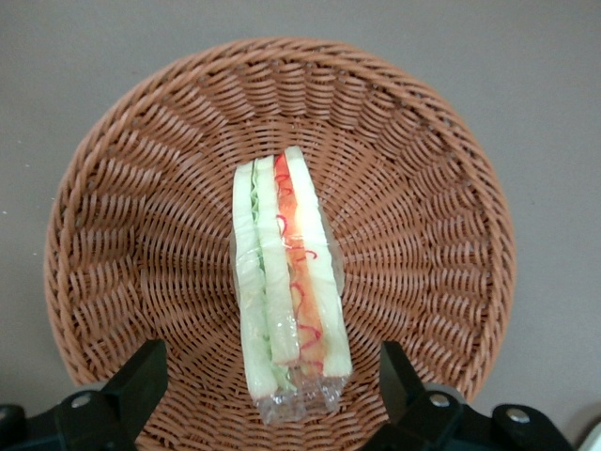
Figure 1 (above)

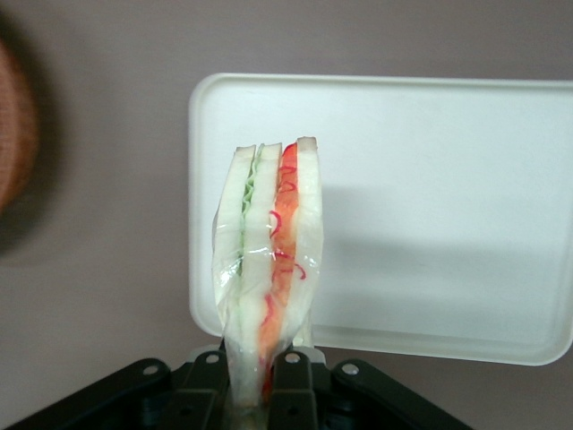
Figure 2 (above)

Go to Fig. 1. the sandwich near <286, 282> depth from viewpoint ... 17.5 cm
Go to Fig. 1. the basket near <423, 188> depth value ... 26.1 cm
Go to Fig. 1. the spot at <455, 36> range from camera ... 27.6 cm
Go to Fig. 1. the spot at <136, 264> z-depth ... 26.5 cm
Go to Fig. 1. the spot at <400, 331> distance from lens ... 27.6 cm
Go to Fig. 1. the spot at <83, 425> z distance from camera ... 9.4 cm
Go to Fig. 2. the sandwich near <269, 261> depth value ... 13.6 cm
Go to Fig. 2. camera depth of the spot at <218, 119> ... 34.0 cm
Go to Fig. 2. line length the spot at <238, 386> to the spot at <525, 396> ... 37.1 cm
